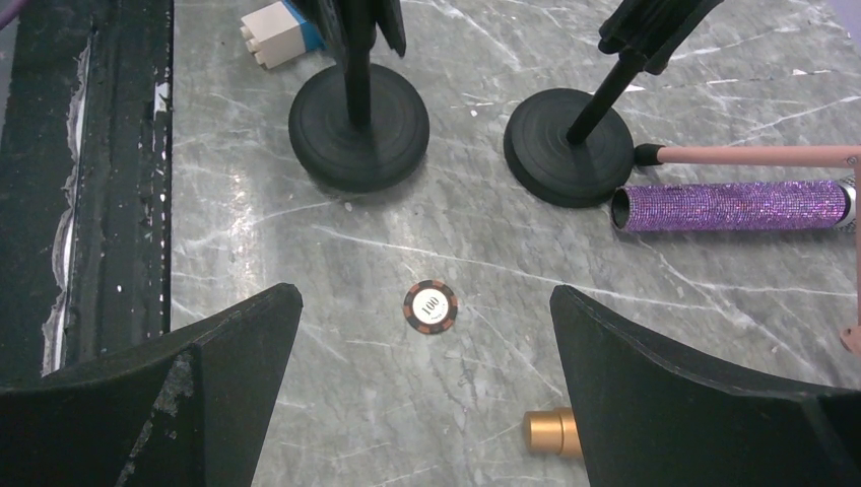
the small round chip from gripper fingertips (metres) = 0.18
the glittery purple microphone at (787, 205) forward distance from tips along the approach axis (metres) = 0.17
lateral correction for the glittery purple microphone = right
